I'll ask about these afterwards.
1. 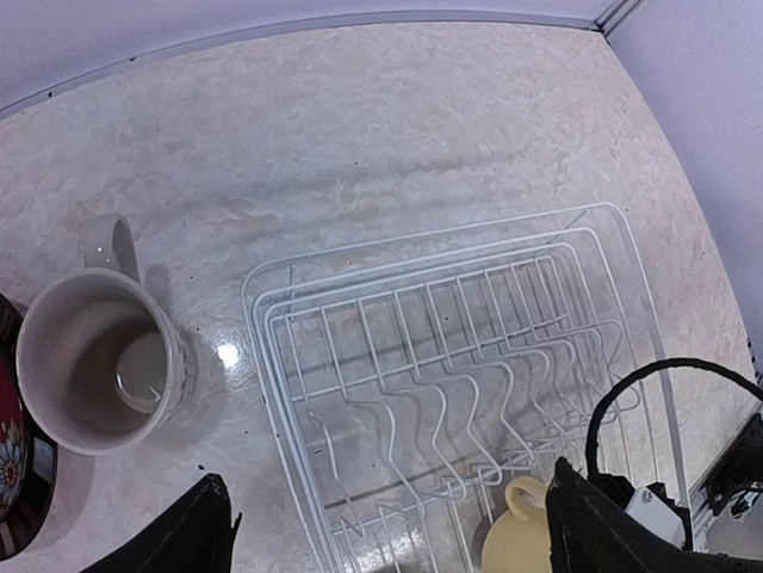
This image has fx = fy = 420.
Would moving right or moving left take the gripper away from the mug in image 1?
Right.
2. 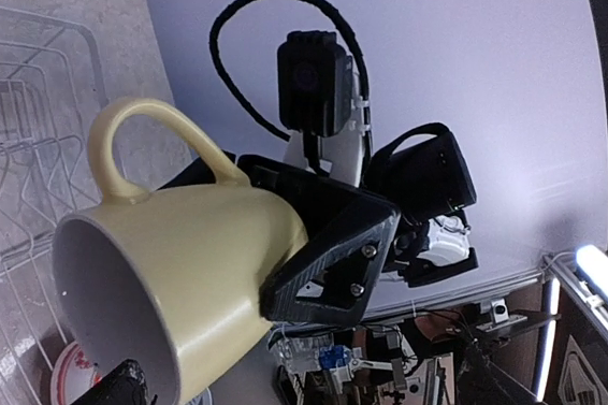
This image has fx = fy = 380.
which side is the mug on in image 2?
Left.
